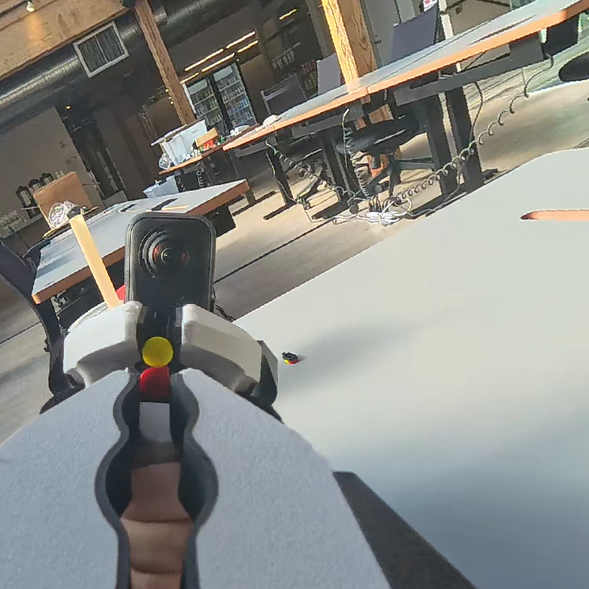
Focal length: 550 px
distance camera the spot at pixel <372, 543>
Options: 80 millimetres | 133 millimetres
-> 80 millimetres
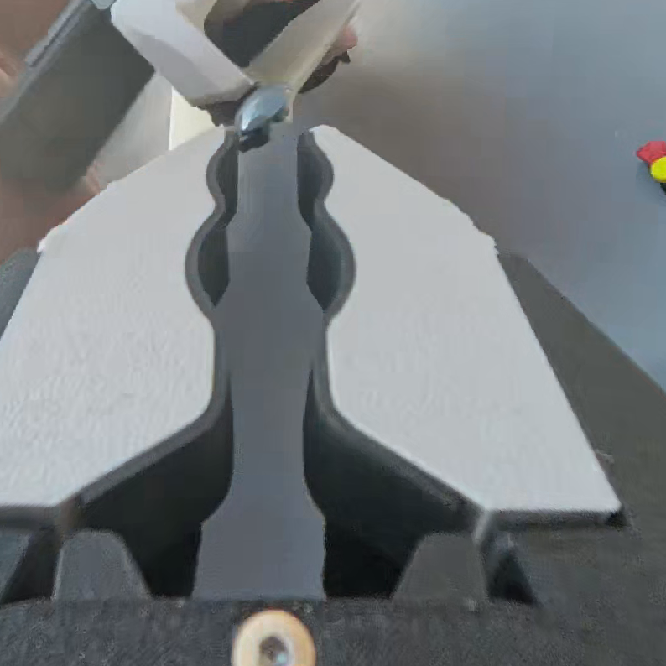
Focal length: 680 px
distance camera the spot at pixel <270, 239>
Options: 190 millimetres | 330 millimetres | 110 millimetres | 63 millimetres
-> 330 millimetres
